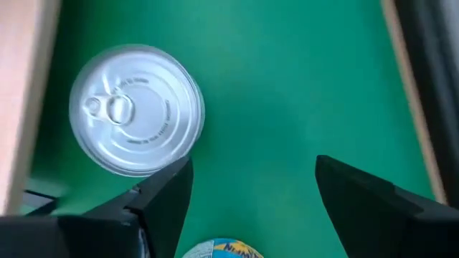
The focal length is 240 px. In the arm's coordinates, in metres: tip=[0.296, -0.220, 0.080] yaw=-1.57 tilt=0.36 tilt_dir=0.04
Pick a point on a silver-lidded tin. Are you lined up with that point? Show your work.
Silver-lidded tin: at (136, 108)
Going straight down, the gripper lands at: (243, 153)
Error right in the picture: about -0.074 m
Error up in the picture: about 0.032 m
Picture right, in the arm's axes = (cos(yaw), sin(yaw)) = (cos(-1.57), sin(-1.57)) = (0.001, -1.000)
Picture up, in the arm's axes = (-sin(yaw), cos(yaw)) = (1.000, 0.001)
Move = error right * picture right + error up * picture up = -0.074 * (0.001, -1.000) + 0.032 * (1.000, 0.001) = (0.032, 0.074) m
Target = tip + move = (0.296, -0.220) + (0.032, 0.074) = (0.328, -0.146) m
Length of the move = sqrt(0.032^2 + 0.074^2) = 0.081 m
Lined up (within 0.02 m)? 0.081 >= 0.02, so no
